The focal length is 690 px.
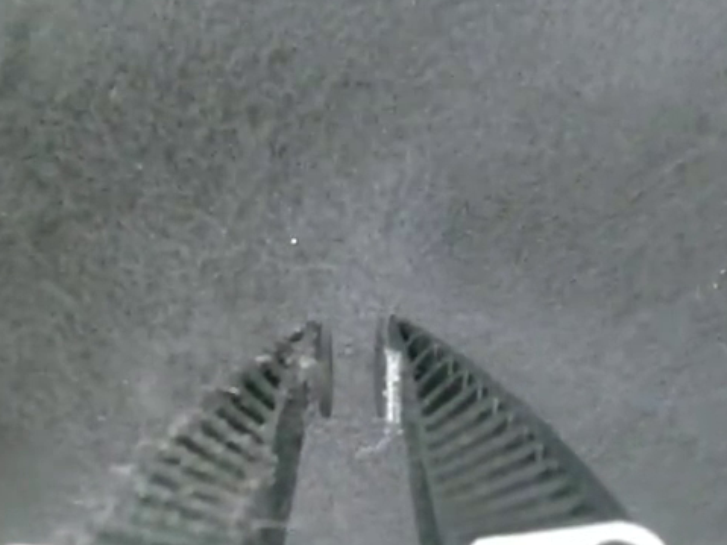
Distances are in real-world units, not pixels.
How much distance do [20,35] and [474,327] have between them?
11.1 cm

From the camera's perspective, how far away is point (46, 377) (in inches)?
6.45

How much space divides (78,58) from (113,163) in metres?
0.02

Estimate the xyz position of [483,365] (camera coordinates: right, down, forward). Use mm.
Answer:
(28, 21, 160)

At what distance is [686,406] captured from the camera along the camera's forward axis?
0.532 ft

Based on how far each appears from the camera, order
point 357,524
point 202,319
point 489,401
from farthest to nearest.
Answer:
point 357,524 > point 202,319 > point 489,401

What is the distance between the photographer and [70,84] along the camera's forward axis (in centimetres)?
13.8

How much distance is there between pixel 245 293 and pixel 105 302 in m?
0.03

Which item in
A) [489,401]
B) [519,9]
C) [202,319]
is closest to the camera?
[489,401]

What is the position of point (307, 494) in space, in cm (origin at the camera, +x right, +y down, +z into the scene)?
(-1.4, 5.5, 17.5)

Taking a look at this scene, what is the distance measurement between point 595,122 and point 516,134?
0.02m

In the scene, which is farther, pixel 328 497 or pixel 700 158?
pixel 328 497

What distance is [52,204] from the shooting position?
14.8 centimetres

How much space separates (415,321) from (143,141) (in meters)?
0.07

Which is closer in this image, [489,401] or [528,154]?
[489,401]

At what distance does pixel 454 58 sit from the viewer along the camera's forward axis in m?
0.13

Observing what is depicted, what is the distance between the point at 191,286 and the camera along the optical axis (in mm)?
154

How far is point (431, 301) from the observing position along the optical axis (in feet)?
0.50

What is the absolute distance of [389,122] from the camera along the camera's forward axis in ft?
0.46

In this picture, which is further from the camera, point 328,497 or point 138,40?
point 328,497

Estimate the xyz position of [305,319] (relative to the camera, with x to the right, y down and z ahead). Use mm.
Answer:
(-13, 11, 156)

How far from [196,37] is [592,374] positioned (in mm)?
113

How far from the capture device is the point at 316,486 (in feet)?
0.57
